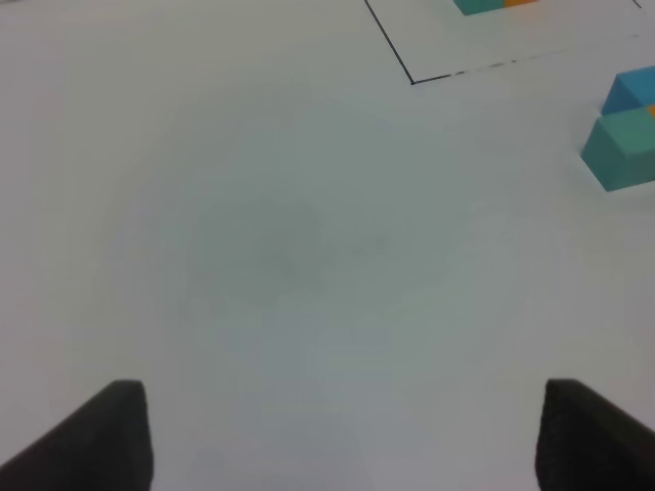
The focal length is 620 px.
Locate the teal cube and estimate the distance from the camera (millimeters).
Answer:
(626,150), 364 millimeters

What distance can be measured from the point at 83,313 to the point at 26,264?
0.183 ft

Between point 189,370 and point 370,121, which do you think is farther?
point 370,121

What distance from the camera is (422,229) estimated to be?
378mm

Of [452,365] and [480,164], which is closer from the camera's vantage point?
[452,365]

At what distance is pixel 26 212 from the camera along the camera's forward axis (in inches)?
15.95

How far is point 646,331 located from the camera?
32.9 centimetres

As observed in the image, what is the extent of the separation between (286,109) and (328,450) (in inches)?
9.75

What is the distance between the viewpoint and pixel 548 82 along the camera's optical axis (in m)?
0.450

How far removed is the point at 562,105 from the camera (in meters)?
0.435

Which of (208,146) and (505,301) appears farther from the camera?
(208,146)

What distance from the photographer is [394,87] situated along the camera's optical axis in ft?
1.500

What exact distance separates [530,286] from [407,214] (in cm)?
8.4

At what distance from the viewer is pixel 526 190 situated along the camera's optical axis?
39.2cm

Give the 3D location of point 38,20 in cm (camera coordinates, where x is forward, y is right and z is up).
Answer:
(53.1, -24.3, 18.7)

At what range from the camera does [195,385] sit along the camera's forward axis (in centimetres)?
32.5

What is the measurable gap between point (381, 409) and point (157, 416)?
11.3 centimetres

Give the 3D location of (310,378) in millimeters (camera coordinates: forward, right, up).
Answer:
(322, -8, -71)
